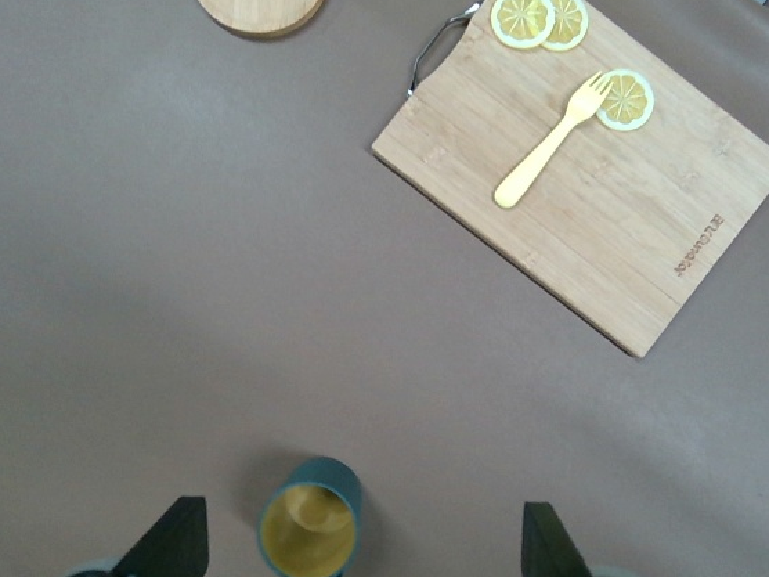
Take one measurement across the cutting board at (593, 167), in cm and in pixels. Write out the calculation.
True size ≈ 32.2 cm
Opposite edges: (450, 54), (714, 262)
Apparent size = sqrt((714 - 450)^2 + (262 - 54)^2) = 336 px
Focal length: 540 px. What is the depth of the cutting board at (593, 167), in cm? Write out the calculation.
Depth = focal length * true size / apparent size = 540 * 32.2 / 336 = 51.8 cm
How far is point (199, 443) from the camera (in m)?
0.52
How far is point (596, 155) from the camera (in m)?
0.51
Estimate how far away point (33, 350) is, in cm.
51.8
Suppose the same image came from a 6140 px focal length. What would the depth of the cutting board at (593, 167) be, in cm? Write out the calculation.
Depth = focal length * true size / apparent size = 6140 * 32.2 / 336 = 588.4 cm
